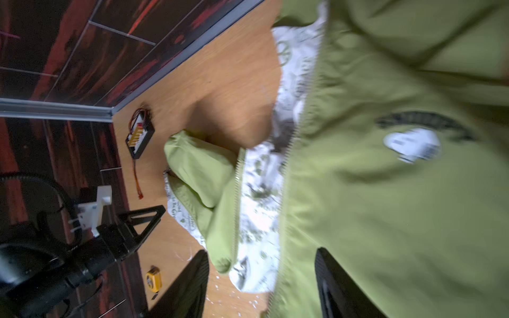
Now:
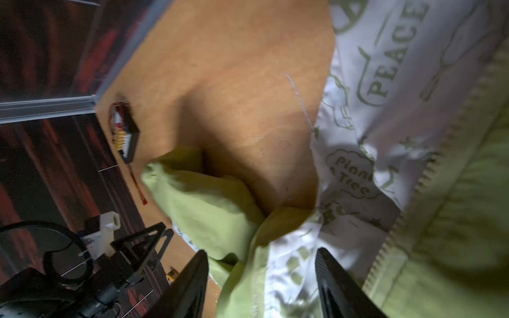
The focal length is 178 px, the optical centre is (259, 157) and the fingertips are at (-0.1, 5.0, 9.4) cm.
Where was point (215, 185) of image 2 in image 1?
[216, 148]
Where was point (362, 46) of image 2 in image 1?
[292, 71]
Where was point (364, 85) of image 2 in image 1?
[293, 88]
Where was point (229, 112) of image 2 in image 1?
[228, 108]
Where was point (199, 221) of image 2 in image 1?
[202, 172]
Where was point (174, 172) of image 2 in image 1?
[192, 136]
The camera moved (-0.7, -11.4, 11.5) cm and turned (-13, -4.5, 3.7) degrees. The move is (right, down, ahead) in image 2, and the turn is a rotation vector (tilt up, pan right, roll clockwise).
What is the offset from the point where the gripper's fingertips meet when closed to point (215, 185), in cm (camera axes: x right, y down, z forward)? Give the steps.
Match in image 1: (216, 148)
Lens distortion: small
Corrected for the turn = (216, 148) rotated by (13, 4.5, -3.7) degrees = (227, 109)
Parallax in y = 109 − 185 = -76 px
Pixels from centre = 109 − 157 = -48 px
Depth = (focal length × move down − pixels from centre × move ahead) ÷ parallax = (178 × (-11.4) − (-48) × 11.5) ÷ (-76) = (-2029.2 − (-552)) ÷ (-76) = -1477.2 ÷ (-76) = 19.4 cm
Right of the camera ≈ -4.8 cm
Down from the camera ≈ 2.9 cm
From the fingertips = (right, down, depth) − fingertips = (-4.8, 2.9, 19.4) − (-0.1, 5.0, 9.4) = (-4.7, -2.1, 10.0) cm
Between the fingers? no
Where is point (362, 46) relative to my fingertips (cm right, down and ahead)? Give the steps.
Match in image 1: (292, 71)
Lens distortion: small
Corrected for the turn = (292, 71) rotated by (13, 4.5, -3.7) degrees = (305, 9)
Parallax in x = 305 − 362 = -57 px
Pixels from centre = 305 − 259 = 46 px
Depth = (focal length × move right − pixels from centre × move ahead) ÷ parallax = (178 × (-0.7) − 46 × 11.5) ÷ (-57) = (-124.6 − 529) ÷ (-57) = -653.6 ÷ (-57) = 11.5 cm
Right of the camera ≈ 6.7 cm
Down from the camera ≈ -6.7 cm
From the fingertips = (right, down, depth) − fingertips = (6.7, -6.7, 11.5) − (-0.1, 5.0, 9.4) = (6.8, -11.7, 2.1) cm
Between the fingers? no
